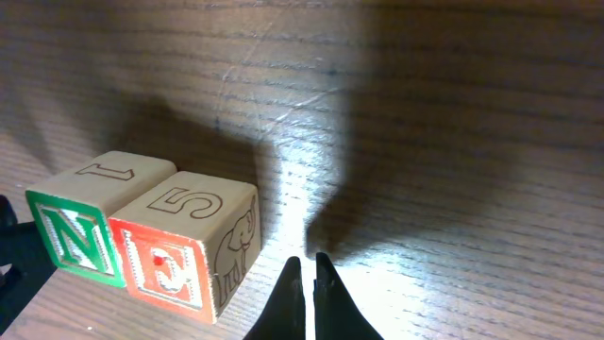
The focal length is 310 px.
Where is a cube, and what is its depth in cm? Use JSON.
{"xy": [74, 199], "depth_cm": 8.3}
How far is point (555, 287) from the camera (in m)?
0.081
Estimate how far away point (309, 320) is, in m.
0.116
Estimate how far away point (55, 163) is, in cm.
12.6
